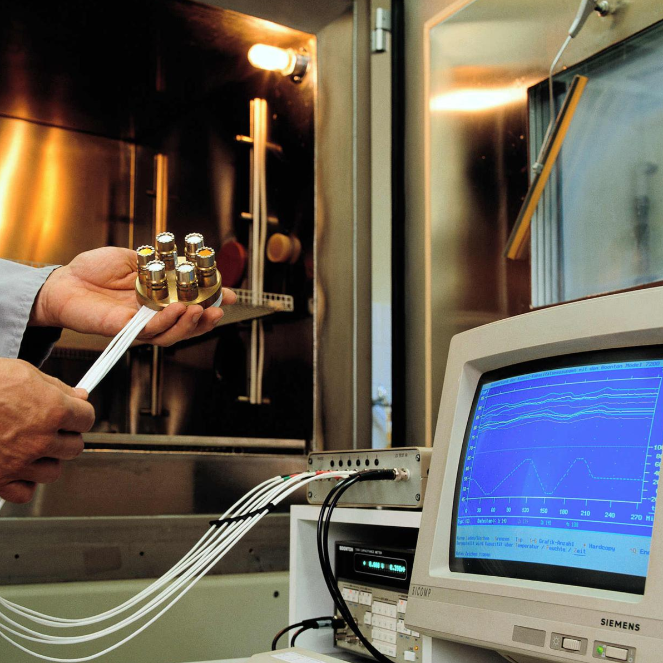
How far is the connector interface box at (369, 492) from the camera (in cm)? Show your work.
Edges: (307, 469), (428, 472)
True size ≈ 13.7 cm
Size in pixels = √((428 − 307)² + (472 − 469)²) = 121 px
Focal length ≈ 870 px
Depth = focal length × true size ÷ size in pixels = 870 × 13.7 ÷ 121 = 98.5 cm
